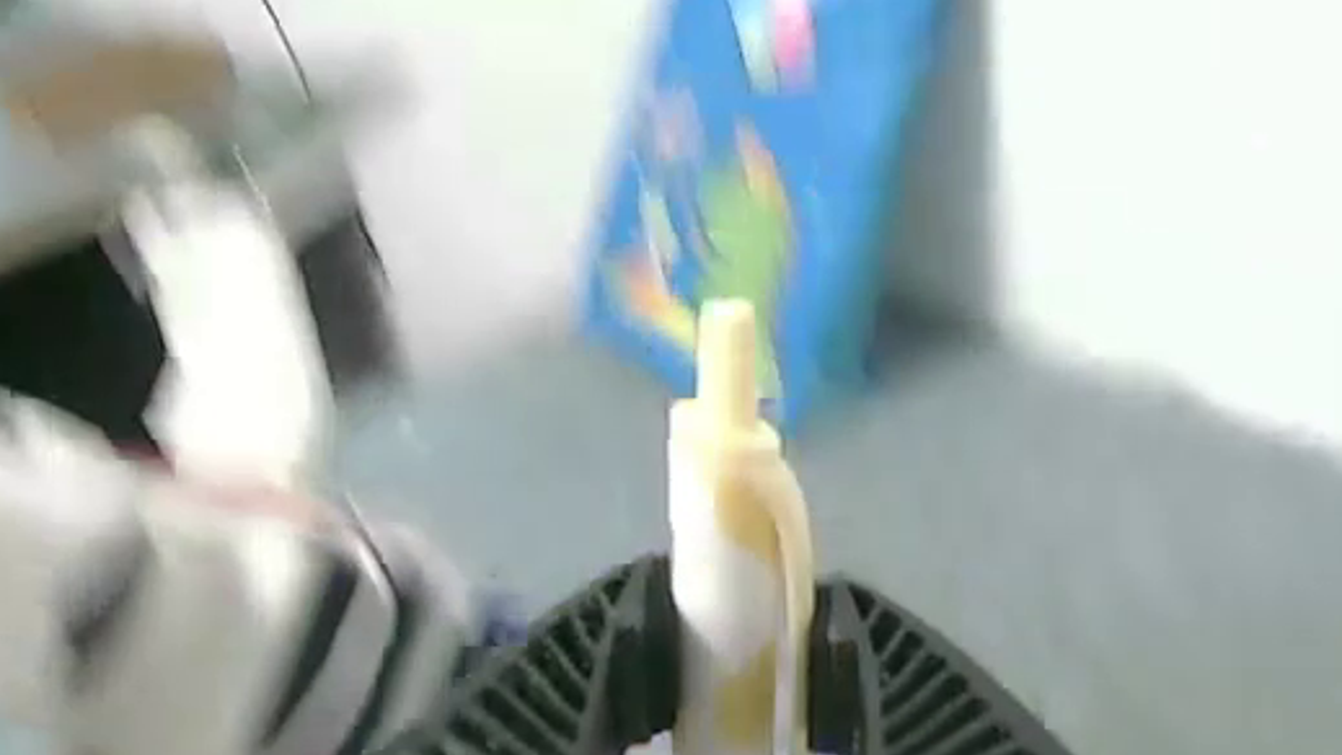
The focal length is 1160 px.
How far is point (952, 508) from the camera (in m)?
0.532
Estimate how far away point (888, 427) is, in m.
0.589
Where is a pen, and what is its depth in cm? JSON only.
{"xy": [727, 629], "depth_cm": 12.7}
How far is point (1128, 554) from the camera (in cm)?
49.3
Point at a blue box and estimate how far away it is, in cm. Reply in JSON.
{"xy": [784, 166], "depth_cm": 59.7}
